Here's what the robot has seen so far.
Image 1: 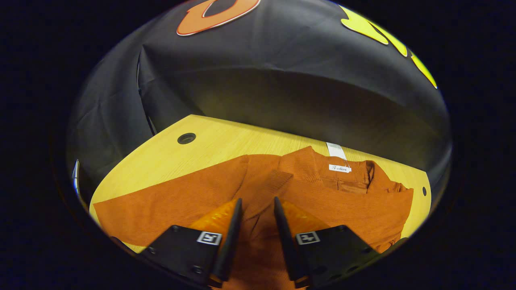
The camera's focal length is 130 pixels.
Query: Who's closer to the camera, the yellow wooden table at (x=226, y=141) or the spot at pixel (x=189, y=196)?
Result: The spot at pixel (x=189, y=196)
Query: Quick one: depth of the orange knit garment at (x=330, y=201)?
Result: Approximately 6.4 inches
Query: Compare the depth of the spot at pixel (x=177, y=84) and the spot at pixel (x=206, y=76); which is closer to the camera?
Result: The spot at pixel (x=206, y=76)
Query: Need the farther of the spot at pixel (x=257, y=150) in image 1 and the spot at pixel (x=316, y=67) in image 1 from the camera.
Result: The spot at pixel (x=257, y=150) in image 1
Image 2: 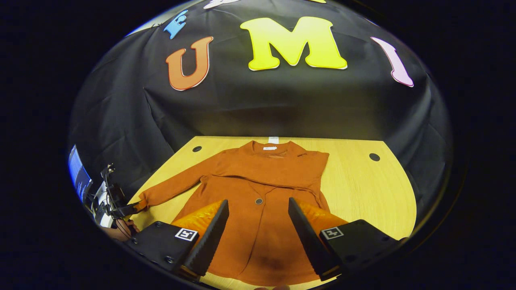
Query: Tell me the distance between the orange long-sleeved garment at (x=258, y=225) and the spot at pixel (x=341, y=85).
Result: Approximately 22.2 inches
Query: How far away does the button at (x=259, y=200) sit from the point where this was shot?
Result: Approximately 13.0 inches
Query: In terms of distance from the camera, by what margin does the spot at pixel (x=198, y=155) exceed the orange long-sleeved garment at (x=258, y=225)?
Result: Approximately 12.6 inches
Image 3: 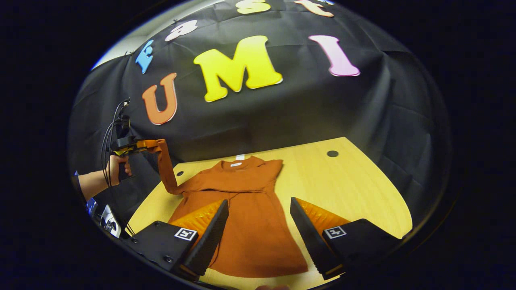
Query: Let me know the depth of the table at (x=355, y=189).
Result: Approximately 12.2 inches
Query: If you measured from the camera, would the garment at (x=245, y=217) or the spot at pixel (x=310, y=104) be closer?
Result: The garment at (x=245, y=217)
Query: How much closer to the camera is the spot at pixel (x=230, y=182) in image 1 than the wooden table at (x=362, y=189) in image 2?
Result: 3.5 inches
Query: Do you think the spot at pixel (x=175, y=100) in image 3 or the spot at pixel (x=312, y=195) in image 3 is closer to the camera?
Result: The spot at pixel (x=312, y=195) in image 3
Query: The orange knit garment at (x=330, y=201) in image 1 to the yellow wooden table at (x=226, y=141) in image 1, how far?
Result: Approximately 10.5 inches
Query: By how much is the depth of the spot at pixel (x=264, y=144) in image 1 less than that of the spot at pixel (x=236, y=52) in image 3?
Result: 3.8 inches
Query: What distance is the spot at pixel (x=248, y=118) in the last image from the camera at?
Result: Approximately 22.3 inches
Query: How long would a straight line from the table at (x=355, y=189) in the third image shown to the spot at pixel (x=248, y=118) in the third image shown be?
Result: Approximately 21.0 inches
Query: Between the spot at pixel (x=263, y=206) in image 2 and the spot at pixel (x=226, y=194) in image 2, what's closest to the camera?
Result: The spot at pixel (x=263, y=206) in image 2
